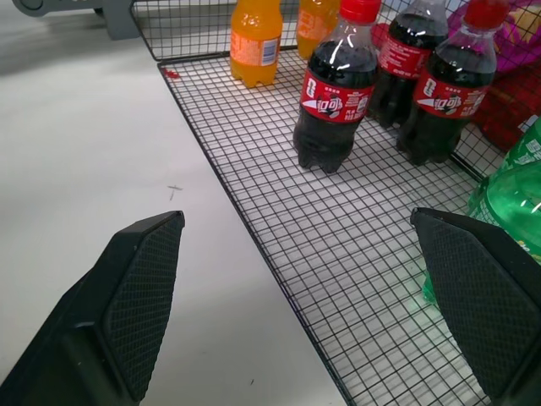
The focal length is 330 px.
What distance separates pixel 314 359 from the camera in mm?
220

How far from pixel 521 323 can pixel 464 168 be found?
357 millimetres

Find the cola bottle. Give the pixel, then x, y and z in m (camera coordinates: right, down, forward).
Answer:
(331, 93), at (0.054, -0.091, 0.279)

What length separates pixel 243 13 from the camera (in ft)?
1.221

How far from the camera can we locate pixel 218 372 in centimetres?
20.7

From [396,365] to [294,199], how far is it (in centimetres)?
15.9

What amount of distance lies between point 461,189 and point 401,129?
88mm

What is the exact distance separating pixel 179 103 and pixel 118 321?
0.366 meters

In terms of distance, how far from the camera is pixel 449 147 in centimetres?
34.4

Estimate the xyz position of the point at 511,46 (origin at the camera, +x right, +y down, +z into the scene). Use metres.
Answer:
(0.292, -0.186, 0.396)

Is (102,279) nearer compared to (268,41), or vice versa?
(102,279)

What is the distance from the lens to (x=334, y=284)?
0.851 feet

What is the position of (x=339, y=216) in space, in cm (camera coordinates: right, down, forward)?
(6.6, 1.3, 30.7)

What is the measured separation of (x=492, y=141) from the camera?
1.298 ft

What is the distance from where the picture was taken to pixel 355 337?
232 mm

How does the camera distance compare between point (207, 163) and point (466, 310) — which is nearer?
point (466, 310)

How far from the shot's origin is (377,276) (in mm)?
269

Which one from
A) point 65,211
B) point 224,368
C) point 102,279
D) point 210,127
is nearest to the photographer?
point 102,279
